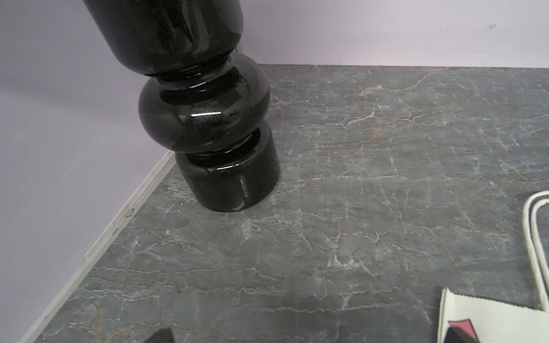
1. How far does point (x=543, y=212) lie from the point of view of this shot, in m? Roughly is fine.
0.20 meters
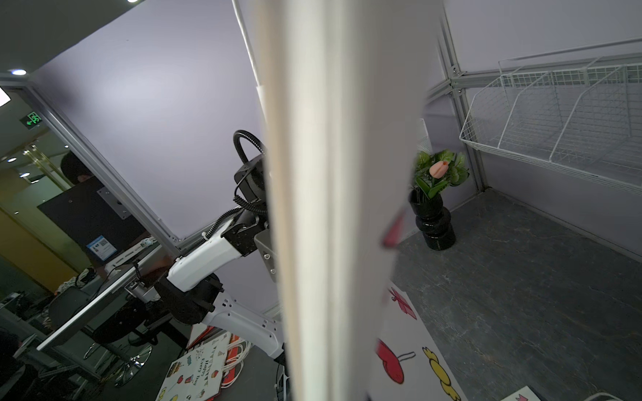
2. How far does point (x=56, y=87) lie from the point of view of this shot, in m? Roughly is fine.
0.62 meters
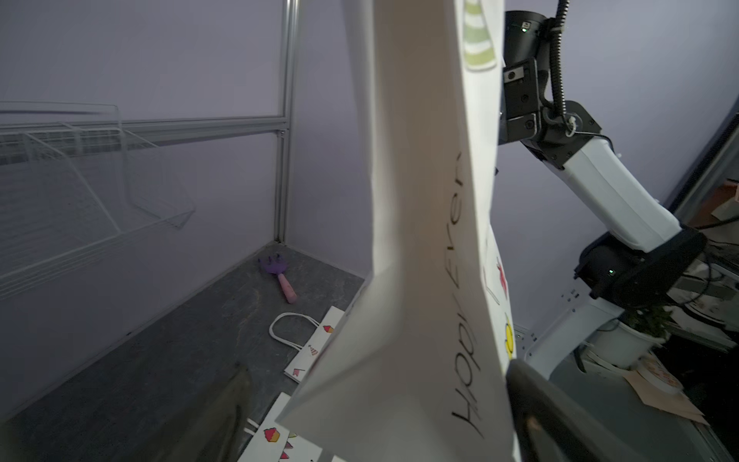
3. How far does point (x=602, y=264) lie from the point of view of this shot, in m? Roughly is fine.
0.37 meters
